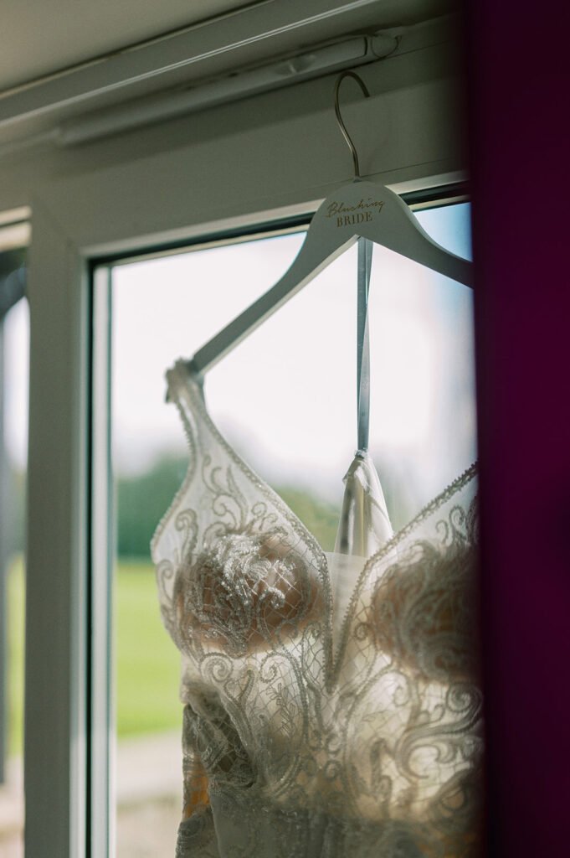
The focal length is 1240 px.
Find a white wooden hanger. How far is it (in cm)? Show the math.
Position in the image: (333, 241)
Opposite edges: (189, 362), (403, 203)
Apparent size = sqrt((403 - 189)**2 + (362 - 203)**2) = 267 px
Physical size ~ 25.8 cm
Distance = focal length * physical size / apparent size = 1240 * 25.8 / 267 = 119.8 cm
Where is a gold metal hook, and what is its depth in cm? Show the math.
Position in the image: (340, 116)
Opposite edges: (346, 71), (355, 178)
Apparent size = sqrt((355 - 346)**2 + (178 - 71)**2) = 107 px
Physical size ~ 10.8 cm
Distance = focal length * physical size / apparent size = 1240 * 10.8 / 107 = 125.2 cm
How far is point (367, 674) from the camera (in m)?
1.15
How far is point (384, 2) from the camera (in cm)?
123.0
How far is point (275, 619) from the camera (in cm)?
119.7
